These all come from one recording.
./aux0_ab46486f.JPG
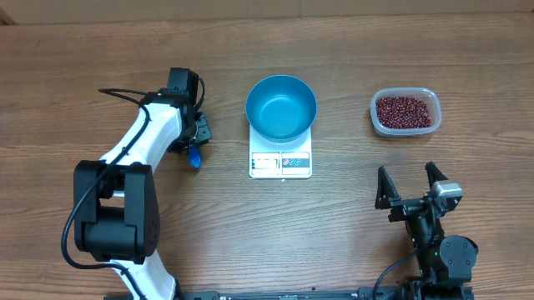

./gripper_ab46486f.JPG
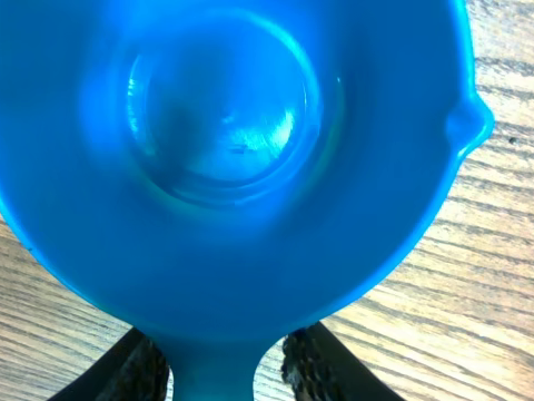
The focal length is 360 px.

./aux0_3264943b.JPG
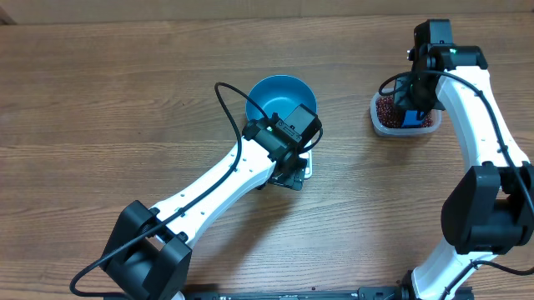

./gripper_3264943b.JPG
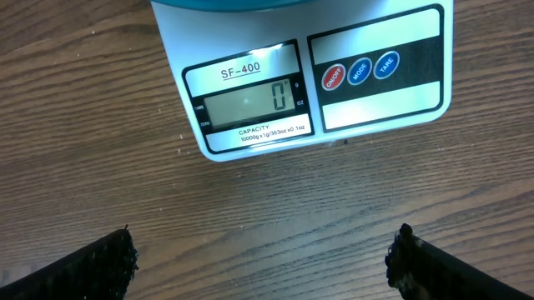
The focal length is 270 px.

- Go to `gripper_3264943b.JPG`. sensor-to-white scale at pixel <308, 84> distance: 154 millimetres.
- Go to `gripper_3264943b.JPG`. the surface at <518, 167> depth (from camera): 171 millimetres.
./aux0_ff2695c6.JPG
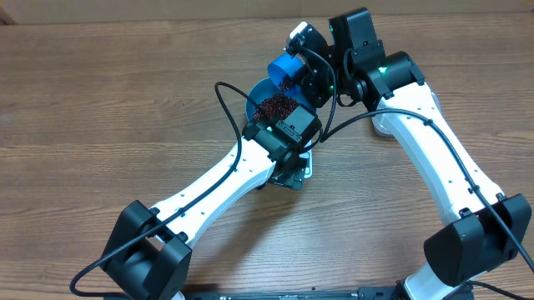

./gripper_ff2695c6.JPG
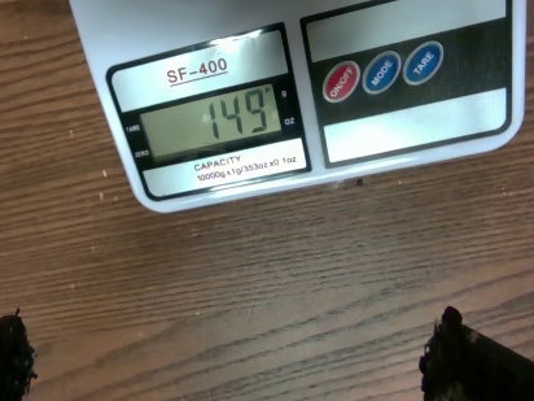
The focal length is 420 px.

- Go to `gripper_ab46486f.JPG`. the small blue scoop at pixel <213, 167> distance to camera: 106 millimetres.
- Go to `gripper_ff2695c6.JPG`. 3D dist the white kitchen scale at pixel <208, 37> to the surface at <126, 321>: 143 millimetres.
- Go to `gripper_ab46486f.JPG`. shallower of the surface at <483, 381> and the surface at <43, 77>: The surface at <43, 77>.
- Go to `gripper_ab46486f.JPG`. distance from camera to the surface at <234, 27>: 99 millimetres.
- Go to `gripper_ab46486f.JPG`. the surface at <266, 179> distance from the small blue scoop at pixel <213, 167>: 16 millimetres.
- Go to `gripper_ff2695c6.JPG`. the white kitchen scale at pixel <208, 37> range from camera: 147 millimetres.
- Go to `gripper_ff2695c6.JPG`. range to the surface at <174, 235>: 194 millimetres.
